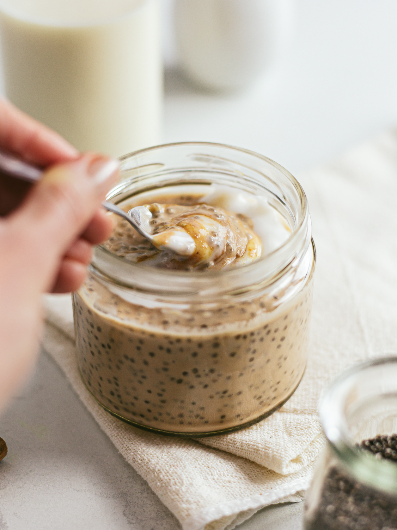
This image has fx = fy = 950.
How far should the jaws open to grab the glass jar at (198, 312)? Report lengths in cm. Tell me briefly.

Around 7.9 cm, I'd say.

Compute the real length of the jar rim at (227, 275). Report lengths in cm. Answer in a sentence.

It measures roughly 7.1 cm.

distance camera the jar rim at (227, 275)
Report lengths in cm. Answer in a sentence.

I'd say 30.8 cm.

